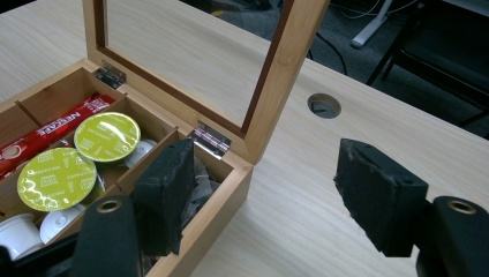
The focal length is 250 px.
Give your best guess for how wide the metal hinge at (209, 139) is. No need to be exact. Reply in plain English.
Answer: The width of the metal hinge at (209, 139) is 2 cm.
